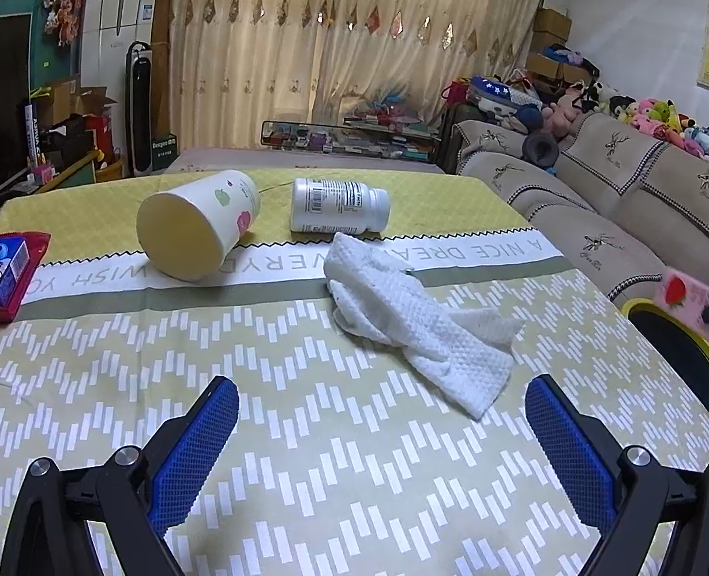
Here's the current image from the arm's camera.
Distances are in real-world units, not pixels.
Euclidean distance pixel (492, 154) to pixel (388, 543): 205.2 centimeters
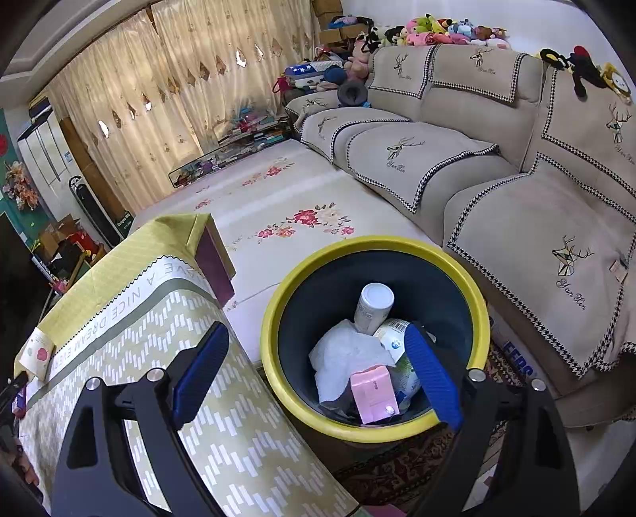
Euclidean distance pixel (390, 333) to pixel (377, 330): 2.1 centimeters
